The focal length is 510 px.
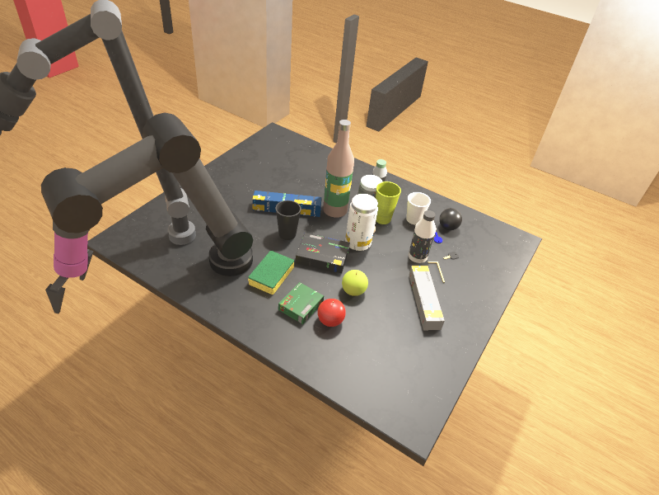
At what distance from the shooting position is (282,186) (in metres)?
1.641

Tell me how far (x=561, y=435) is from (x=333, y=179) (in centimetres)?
118.7

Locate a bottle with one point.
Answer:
[422, 238]

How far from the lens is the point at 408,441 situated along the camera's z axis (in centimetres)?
106.1

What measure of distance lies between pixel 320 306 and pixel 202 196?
1.235 ft

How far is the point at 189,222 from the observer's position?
1.435 metres

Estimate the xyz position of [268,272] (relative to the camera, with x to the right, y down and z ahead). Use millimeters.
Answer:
(-157, 65, 1329)

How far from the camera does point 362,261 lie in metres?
1.429

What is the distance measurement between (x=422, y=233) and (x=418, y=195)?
218 mm

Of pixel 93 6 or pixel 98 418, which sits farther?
pixel 98 418

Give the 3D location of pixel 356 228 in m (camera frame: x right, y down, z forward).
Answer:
(0.073, -0.053, 1.395)

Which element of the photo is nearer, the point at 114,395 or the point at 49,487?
the point at 49,487

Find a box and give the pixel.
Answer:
[426, 298]

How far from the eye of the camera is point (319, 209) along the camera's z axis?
153.0 centimetres

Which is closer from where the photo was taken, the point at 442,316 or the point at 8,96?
the point at 8,96

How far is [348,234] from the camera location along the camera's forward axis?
1431mm

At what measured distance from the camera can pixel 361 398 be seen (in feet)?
3.689

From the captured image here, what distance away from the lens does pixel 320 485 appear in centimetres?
158.0

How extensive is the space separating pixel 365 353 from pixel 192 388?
0.835 metres

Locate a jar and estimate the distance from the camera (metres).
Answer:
(361, 222), 1.377 metres
